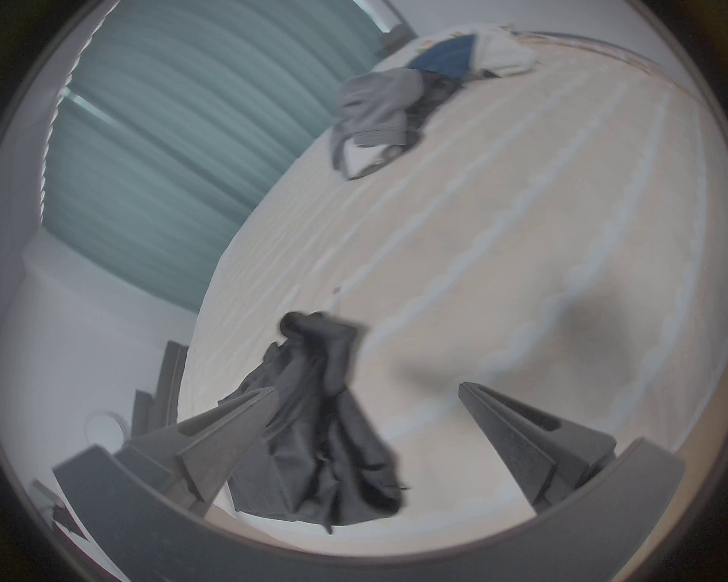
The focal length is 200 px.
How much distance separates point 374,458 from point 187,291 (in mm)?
2589

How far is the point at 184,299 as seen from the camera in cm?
181.5

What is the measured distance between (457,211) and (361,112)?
0.24 m

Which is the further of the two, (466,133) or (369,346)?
(466,133)

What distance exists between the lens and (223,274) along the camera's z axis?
87.4 centimetres

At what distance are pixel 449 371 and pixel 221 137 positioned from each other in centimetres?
175.2

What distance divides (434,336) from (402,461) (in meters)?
0.10

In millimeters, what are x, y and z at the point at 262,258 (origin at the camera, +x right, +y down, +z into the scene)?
(-272, -89, 492)

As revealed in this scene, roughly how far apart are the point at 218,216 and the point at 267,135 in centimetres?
78.2

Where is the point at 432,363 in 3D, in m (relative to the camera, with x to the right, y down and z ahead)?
(0.051, 0.053, 0.137)

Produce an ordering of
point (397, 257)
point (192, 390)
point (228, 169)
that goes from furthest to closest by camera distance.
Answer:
point (228, 169), point (192, 390), point (397, 257)

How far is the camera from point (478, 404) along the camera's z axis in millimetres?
69

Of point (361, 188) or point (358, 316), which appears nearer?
point (358, 316)

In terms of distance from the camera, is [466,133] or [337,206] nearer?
[466,133]

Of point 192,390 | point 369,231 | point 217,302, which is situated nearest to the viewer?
point 369,231

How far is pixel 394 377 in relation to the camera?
15.1 centimetres

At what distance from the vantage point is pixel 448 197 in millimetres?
187

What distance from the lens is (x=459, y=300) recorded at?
5.65 inches

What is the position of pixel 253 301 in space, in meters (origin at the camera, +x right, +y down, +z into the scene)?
(-0.253, 0.022, 0.413)

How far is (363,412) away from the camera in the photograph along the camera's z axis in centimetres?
15.4

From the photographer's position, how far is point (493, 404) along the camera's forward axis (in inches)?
2.44

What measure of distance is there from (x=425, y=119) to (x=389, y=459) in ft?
1.58

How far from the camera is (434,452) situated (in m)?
0.11
